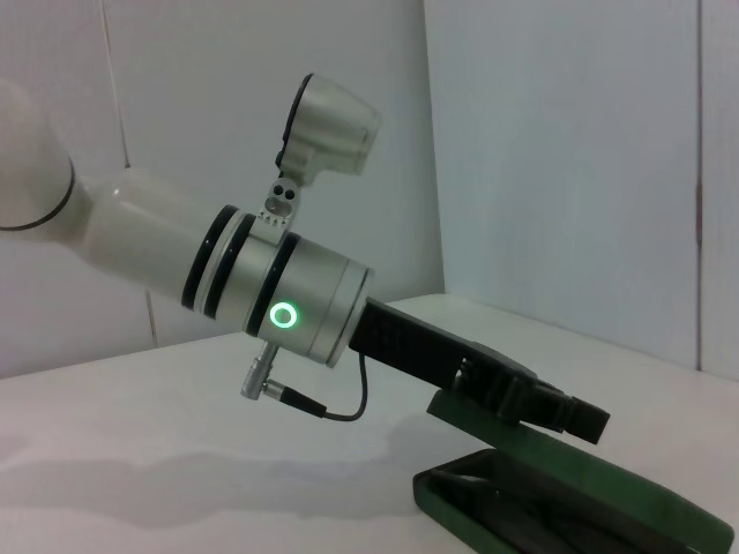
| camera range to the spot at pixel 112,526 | 411mm |
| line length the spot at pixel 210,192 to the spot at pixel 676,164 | 464mm |
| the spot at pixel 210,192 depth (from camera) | 761mm |
